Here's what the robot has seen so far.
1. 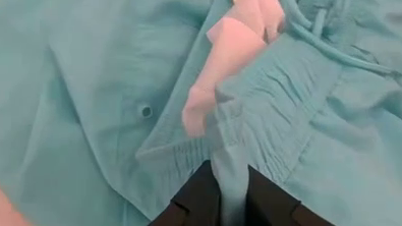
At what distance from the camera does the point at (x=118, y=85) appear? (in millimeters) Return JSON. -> {"answer_mm": 236}
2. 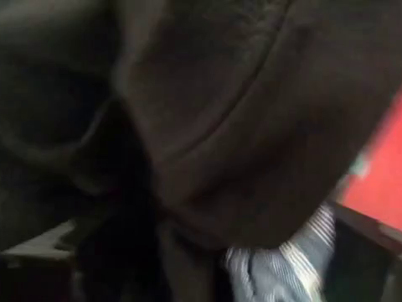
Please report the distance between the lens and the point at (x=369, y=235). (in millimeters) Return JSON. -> {"answer_mm": 68}
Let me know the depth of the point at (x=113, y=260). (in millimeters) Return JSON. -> {"answer_mm": 78}
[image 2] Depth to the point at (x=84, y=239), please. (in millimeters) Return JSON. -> {"answer_mm": 62}
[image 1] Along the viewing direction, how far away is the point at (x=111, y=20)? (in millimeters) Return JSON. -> {"answer_mm": 244}
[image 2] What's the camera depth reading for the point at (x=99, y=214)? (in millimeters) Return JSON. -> {"answer_mm": 76}
